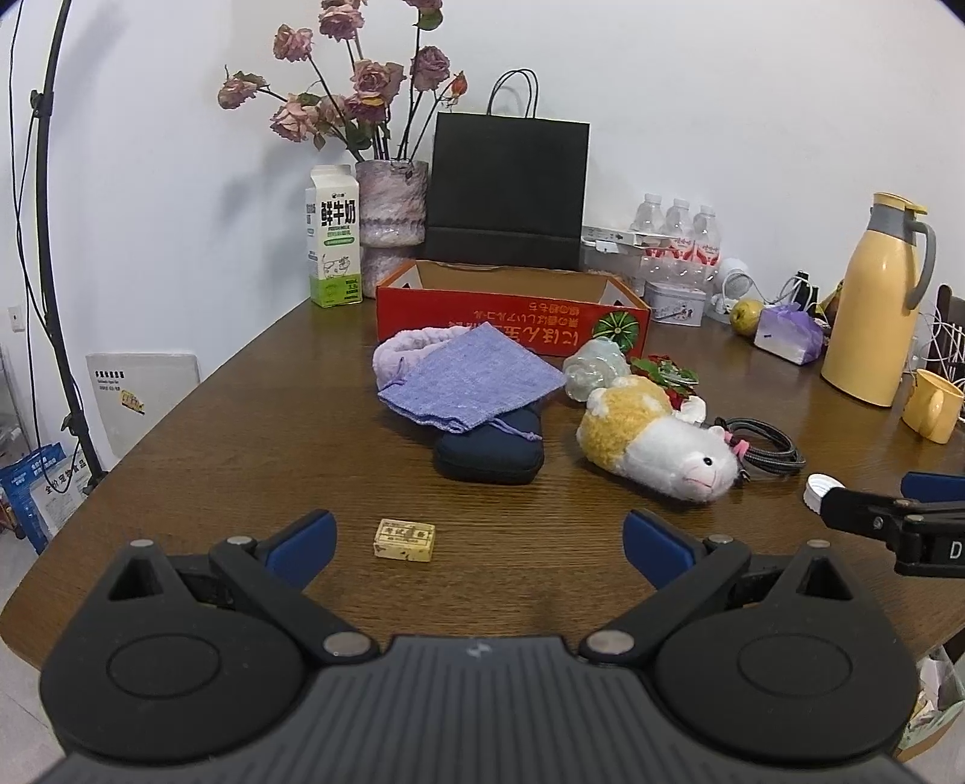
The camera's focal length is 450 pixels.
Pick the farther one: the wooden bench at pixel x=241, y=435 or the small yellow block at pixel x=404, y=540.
The wooden bench is farther.
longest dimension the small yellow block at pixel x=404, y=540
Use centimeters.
Best guess, 3.3 cm.
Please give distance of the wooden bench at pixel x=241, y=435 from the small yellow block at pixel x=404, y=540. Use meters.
It comes to 0.193 m.
